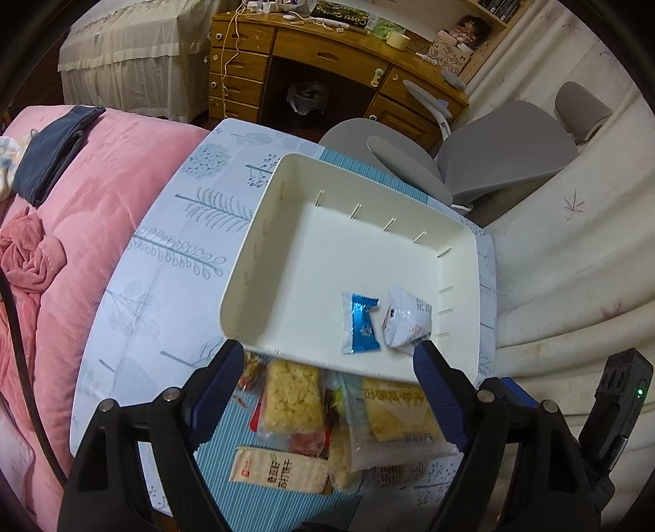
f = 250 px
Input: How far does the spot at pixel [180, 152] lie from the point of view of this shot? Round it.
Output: Roughly 49 cm.
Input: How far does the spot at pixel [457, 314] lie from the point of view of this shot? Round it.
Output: Roughly 35 cm.
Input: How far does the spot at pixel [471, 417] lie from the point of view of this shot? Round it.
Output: Roughly 6 cm.
